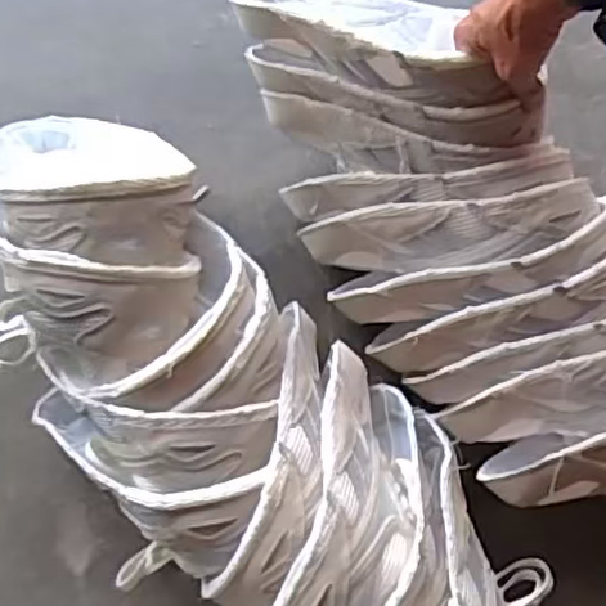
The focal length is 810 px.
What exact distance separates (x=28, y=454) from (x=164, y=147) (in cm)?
29.2

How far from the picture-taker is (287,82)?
0.657 m

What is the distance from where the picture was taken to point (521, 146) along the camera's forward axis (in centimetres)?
61.6

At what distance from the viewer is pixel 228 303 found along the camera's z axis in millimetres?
583

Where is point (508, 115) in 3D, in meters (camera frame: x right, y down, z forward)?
(0.155, -0.140, 0.599)

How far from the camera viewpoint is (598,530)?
2.098 feet

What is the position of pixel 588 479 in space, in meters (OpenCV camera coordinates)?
(0.208, 0.128, 0.573)

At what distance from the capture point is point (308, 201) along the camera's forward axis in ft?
2.295

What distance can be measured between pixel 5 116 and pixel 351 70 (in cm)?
39.1

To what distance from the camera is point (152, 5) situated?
0.852 metres

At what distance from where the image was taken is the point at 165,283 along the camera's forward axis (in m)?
0.593

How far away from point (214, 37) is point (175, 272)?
0.341 meters

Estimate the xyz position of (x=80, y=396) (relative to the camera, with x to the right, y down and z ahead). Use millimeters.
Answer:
(-157, 67, 582)

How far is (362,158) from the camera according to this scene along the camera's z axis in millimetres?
653

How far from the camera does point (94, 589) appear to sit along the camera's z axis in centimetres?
68.0

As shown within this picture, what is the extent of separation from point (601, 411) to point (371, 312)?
19.7 cm
